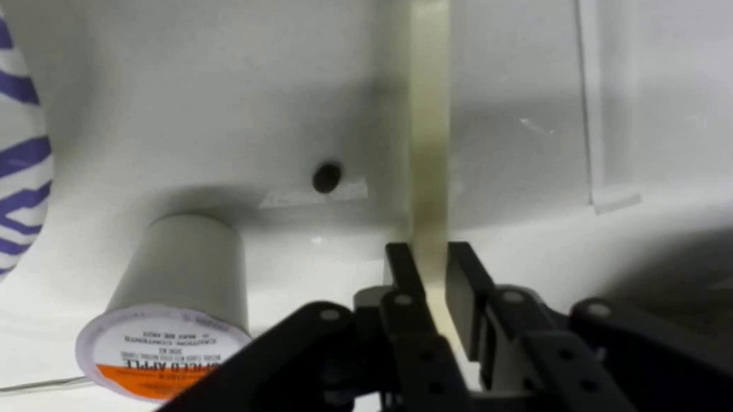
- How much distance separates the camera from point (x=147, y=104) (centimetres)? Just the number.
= 14.1
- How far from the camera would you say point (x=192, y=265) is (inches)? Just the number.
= 5.7
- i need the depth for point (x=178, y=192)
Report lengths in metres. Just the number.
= 0.162
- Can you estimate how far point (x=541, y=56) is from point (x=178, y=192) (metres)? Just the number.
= 0.114
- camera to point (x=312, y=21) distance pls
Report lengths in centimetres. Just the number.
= 13.0
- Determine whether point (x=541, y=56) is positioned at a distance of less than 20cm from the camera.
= Yes
